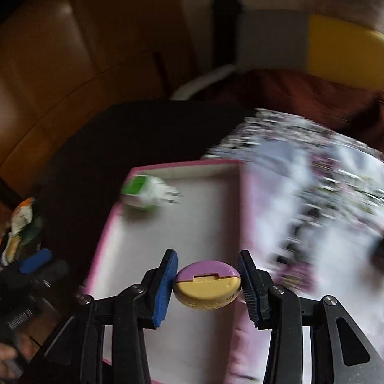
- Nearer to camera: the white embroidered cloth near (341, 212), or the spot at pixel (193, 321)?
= spot at pixel (193, 321)
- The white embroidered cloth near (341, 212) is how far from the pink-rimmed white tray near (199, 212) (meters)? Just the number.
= 0.210
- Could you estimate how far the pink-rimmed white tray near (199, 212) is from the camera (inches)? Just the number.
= 9.9
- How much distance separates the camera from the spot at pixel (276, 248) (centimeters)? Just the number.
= 19.9
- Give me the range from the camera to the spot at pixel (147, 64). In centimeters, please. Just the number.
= 90.2
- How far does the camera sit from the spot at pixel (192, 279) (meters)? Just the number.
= 0.088
